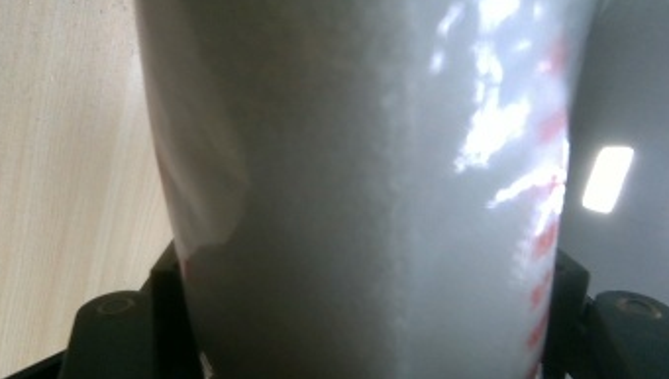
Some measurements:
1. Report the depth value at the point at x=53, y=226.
About 8.2 inches from the camera.
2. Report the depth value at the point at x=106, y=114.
About 8.8 inches from the camera.
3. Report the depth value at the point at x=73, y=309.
About 9.6 inches from the camera.
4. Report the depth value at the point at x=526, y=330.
About 2.7 inches from the camera.
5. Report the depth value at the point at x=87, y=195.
About 8.9 inches from the camera.
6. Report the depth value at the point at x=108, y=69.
About 8.4 inches from the camera.
